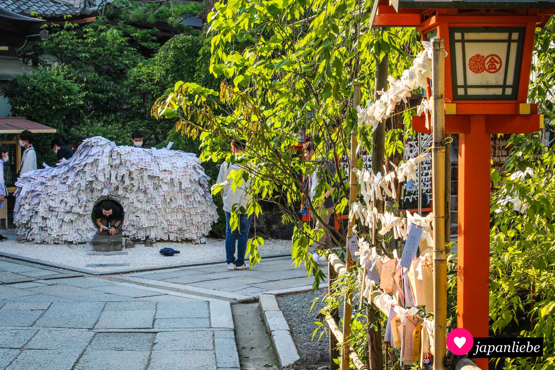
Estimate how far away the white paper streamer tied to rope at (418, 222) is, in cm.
239.8
